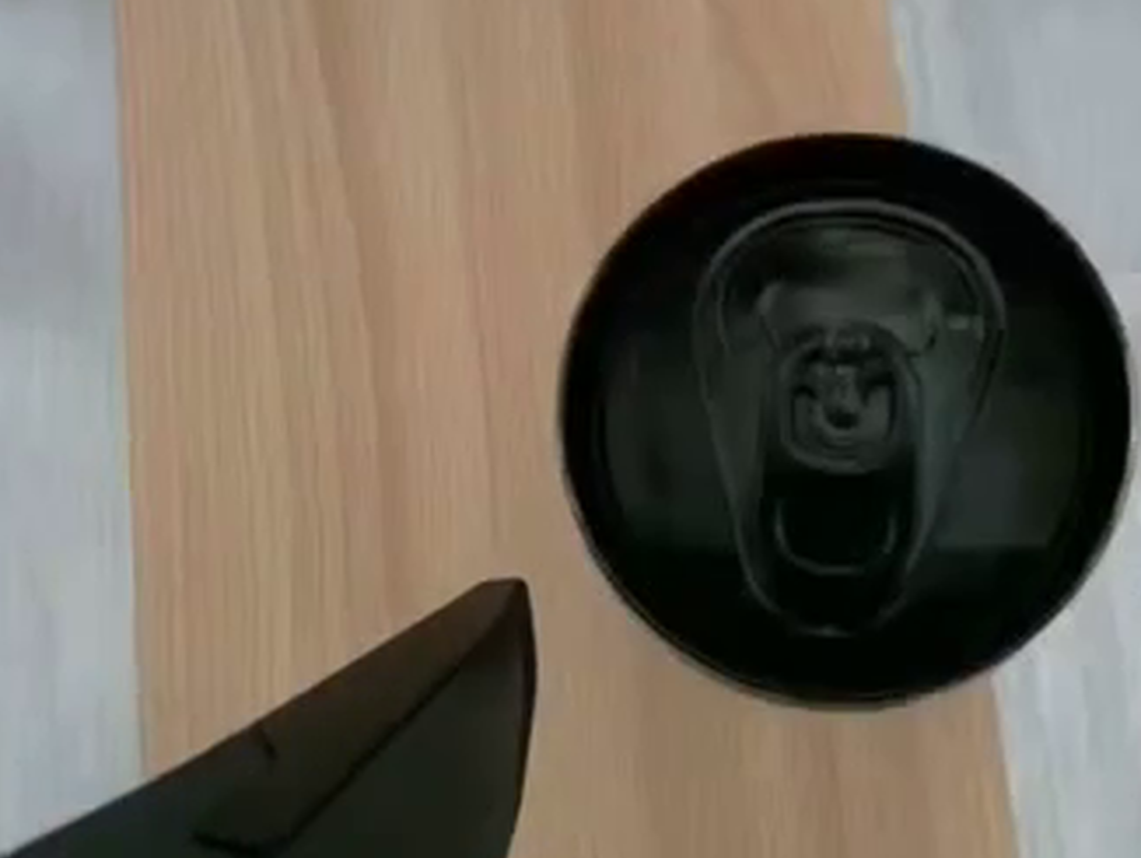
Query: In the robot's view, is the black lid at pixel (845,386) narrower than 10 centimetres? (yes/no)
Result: Yes
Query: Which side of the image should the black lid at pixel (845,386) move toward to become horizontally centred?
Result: left
